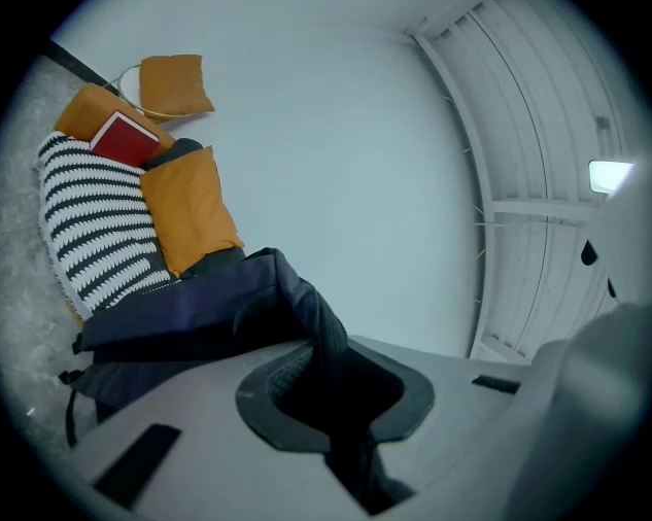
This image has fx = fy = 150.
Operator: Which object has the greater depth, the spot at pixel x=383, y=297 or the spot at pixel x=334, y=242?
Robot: spot at pixel x=383, y=297
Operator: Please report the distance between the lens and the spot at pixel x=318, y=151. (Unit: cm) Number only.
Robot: 79.2
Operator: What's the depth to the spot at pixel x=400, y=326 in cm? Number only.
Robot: 127.2
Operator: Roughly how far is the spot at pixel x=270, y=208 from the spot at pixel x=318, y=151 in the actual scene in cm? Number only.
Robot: 43.3
